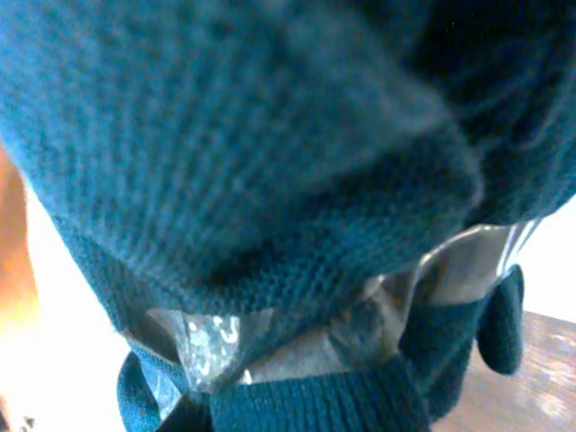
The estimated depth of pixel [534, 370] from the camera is 0.19 meters.
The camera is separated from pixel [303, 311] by 0.06 meters.
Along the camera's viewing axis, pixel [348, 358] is 0.06 meters out.
